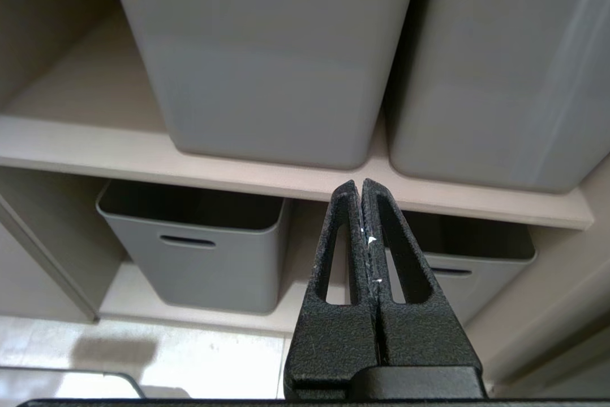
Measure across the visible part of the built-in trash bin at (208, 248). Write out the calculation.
True span ≈ 24.1 cm
Edge pixels: (119, 239), (283, 256)
Span in the image = √((283 - 119)² + (256 - 239)²) = 165 px
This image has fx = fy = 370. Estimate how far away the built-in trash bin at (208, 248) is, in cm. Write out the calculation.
Distance = focal length · true span / span in the image = 370 · 24.1 / 165 = 54.0 cm
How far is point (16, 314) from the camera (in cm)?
69.7
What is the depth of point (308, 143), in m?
0.40
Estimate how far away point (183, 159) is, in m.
0.43
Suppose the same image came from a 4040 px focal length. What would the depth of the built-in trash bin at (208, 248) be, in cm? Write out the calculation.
Distance = focal length · true span / span in the image = 4040 · 24.1 / 165 = 590.1 cm
